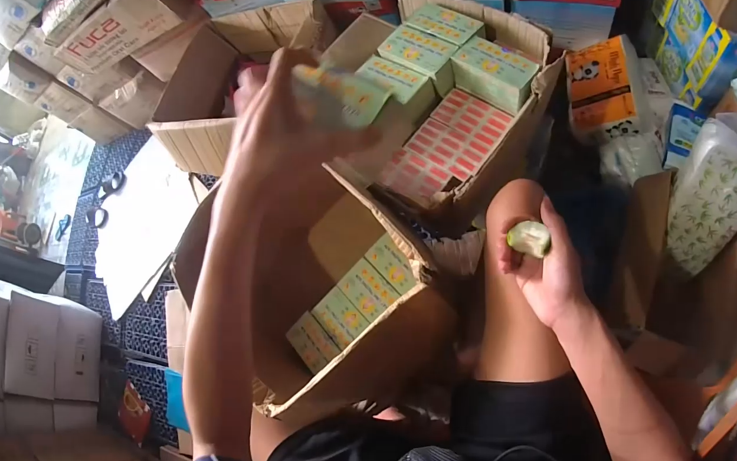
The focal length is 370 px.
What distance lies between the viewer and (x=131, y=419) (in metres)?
1.12

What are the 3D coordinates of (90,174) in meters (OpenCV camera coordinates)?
(-1.766, -0.364, 1.772)

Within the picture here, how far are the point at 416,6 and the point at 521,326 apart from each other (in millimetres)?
636

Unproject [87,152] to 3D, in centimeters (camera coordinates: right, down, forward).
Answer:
(-220.0, -61.5, 214.3)

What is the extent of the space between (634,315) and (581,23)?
789 millimetres

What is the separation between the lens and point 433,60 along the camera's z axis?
0.57 m

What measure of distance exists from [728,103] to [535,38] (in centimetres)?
57.9

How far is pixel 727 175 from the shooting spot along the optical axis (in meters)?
0.41

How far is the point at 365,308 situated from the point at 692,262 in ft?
2.38

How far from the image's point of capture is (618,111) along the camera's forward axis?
690 millimetres

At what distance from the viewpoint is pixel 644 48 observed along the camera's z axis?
86.2 cm

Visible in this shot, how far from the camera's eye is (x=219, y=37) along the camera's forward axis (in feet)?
3.19

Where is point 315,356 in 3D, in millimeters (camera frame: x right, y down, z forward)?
(-100, 229, 636)

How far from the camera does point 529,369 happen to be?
15.03 inches

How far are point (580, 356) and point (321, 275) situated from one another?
0.58m

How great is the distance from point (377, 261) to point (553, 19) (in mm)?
812

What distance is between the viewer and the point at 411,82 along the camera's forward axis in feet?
1.93

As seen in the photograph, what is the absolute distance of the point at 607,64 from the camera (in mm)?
728
